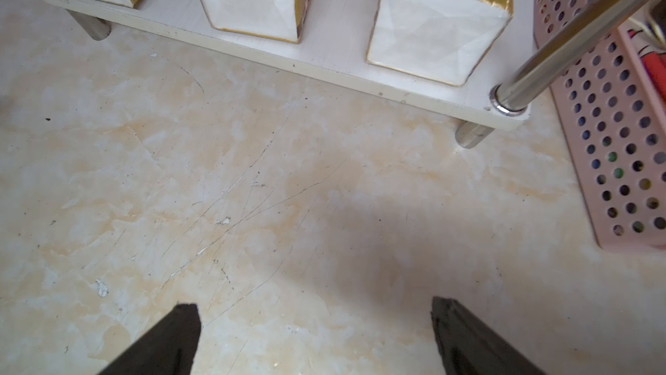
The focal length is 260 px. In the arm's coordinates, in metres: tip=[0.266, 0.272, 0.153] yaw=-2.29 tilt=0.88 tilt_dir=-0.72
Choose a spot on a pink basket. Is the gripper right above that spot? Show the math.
Pink basket: pixel (601, 145)
Going straight down, the gripper lands at: (315, 309)
Gap right in the image ≈ 0.270 m
Gap up in the image ≈ 0.133 m
Image right, in the arm's axes = (cos(yaw), sin(yaw)) = (cos(-2.29), sin(-2.29)) = (-0.659, -0.752)
Image up, in the arm's axes = (-sin(yaw), cos(yaw)) = (0.752, -0.659)
Move = gap right × image right + gap up × image up = 0.270 × (-0.659, -0.752) + 0.133 × (0.752, -0.659) = (-0.078, -0.291) m
Goal = tip + move = (0.266, 0.272) + (-0.078, -0.291) = (0.188, -0.019) m
Distance to move = √((-0.078)² + (-0.291)²) = 0.301 m
Lined up (within 0.02 m)? 0.301 ≥ 0.02, so no
